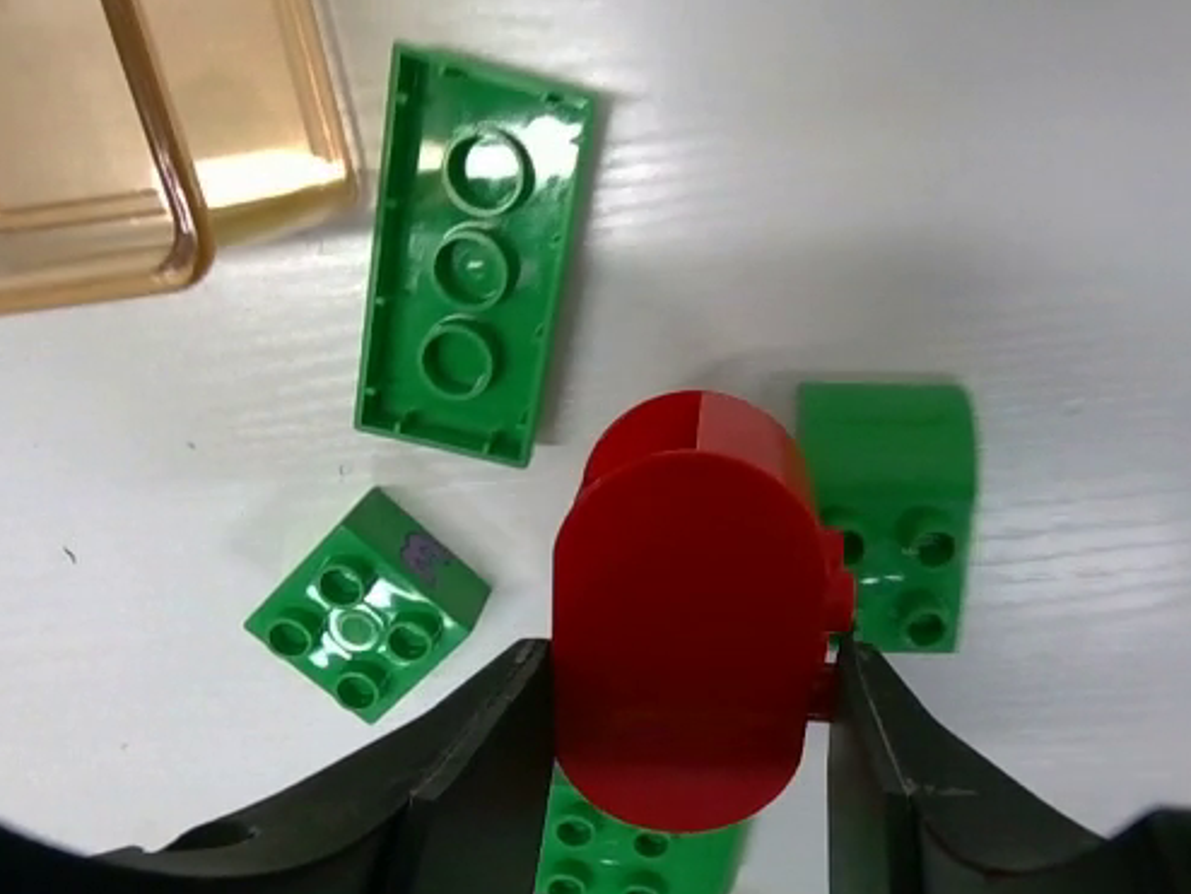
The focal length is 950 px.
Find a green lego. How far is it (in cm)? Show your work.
Pixel: (379, 603)
Endpoints: (311, 678), (435, 543)
Apparent size = √((435 − 311)² + (678 − 543)²) = 183 px
Physical size ≈ 3.5 cm
Depth = focal length × physical size / apparent size = 950 × 3.5 / 183 = 18.2 cm
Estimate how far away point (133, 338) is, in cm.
17.4
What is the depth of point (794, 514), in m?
0.123
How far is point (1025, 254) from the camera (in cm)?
16.7
